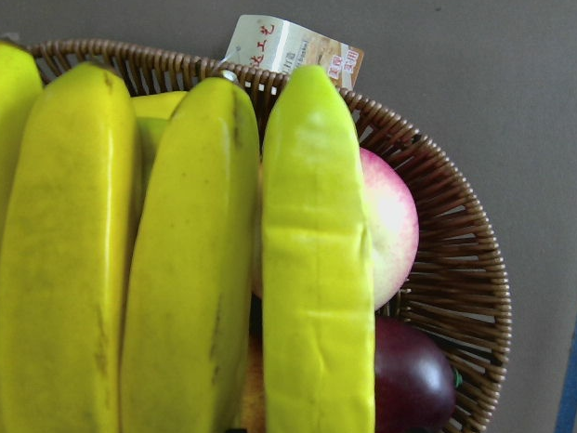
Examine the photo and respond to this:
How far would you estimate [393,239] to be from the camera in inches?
6.38

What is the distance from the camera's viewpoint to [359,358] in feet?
0.37

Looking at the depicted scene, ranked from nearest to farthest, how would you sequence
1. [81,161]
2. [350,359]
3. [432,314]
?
[350,359] < [81,161] < [432,314]

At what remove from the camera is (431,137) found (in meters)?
0.24

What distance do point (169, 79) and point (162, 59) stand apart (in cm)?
1.0

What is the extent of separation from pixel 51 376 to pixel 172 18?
19.5 cm

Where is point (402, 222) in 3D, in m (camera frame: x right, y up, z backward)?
(0.044, -0.002, -0.166)

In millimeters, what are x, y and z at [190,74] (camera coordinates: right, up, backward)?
(-46, 66, -201)

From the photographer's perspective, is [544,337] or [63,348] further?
[544,337]

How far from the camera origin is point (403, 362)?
0.18 metres

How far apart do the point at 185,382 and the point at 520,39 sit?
24.1 cm

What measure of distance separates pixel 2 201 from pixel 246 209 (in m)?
0.08

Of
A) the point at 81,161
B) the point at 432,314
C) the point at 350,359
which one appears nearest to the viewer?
the point at 350,359

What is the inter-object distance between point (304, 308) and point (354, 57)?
0.17 metres

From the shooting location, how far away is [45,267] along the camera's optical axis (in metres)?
0.13

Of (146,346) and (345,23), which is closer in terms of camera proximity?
(146,346)

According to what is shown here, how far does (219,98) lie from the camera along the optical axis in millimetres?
146

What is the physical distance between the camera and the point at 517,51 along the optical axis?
0.24 m

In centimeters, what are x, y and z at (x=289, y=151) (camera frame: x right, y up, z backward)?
(0.0, 1.9, -12.6)

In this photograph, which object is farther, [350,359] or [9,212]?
[9,212]

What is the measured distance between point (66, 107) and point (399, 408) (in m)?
0.17

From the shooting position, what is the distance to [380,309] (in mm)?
232

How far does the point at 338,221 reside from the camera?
12.1 centimetres
